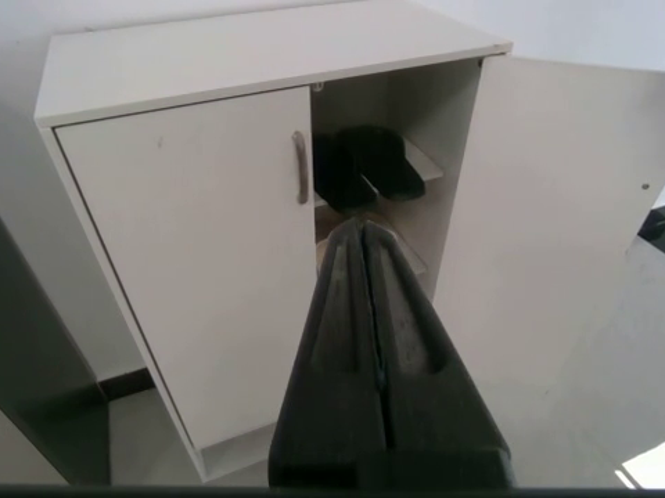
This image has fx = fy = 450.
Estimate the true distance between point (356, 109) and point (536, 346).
52.4 cm
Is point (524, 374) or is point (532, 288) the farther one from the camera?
point (524, 374)
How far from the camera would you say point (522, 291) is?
73.2 cm
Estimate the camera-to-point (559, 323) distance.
76.7 cm
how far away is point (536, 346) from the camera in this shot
80.7 cm
